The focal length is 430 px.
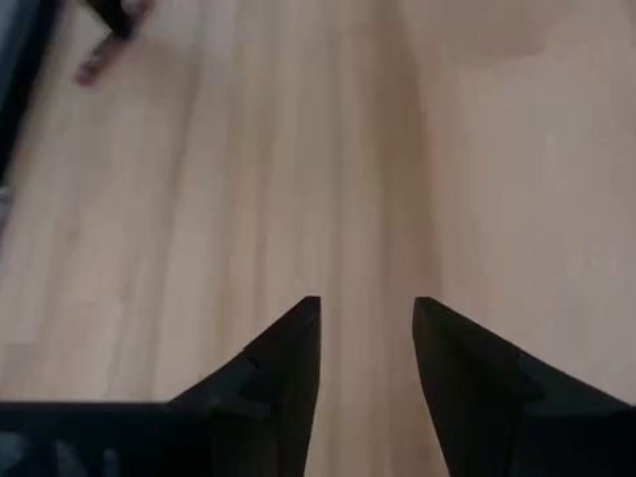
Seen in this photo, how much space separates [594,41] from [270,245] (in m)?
0.201

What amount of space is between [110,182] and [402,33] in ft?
0.645

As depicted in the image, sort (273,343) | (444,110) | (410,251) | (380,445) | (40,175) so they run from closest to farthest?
(273,343) → (380,445) → (410,251) → (444,110) → (40,175)

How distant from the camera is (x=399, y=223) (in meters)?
0.209

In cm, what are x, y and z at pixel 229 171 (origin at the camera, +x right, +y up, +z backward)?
(-5.0, 3.8, -24.6)

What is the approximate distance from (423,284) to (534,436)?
0.142 meters

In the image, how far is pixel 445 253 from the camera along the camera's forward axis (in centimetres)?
19.8

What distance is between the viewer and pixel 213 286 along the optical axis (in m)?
0.222

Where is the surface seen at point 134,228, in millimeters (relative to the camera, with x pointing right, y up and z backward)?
(-104, 6, -248)

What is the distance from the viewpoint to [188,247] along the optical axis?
0.769 feet

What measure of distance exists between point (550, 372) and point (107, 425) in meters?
0.062

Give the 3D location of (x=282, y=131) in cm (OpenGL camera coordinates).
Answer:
(-2.0, 6.1, -24.8)

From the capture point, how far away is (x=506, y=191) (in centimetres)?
20.2

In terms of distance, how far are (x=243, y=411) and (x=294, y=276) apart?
0.561 ft

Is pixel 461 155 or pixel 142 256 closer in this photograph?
pixel 461 155

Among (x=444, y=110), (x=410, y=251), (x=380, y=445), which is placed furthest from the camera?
(x=444, y=110)

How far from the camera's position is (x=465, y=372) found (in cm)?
7.5

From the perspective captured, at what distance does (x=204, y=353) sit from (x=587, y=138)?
0.213m

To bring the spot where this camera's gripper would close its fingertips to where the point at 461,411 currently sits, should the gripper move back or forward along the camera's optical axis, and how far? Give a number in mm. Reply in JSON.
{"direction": "back", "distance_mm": 32}

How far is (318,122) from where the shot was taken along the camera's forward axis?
0.800ft

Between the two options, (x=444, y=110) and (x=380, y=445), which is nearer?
(x=380, y=445)

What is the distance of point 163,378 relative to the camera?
8.27 inches

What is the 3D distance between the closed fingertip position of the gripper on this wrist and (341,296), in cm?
9.5

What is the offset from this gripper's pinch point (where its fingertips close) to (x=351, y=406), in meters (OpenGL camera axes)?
(0.000, -0.052, -0.075)

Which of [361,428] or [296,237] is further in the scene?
[296,237]

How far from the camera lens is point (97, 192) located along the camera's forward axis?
0.869 feet

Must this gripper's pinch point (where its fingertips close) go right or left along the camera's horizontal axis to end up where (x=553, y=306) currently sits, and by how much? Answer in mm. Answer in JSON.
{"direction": "right", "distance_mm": 86}
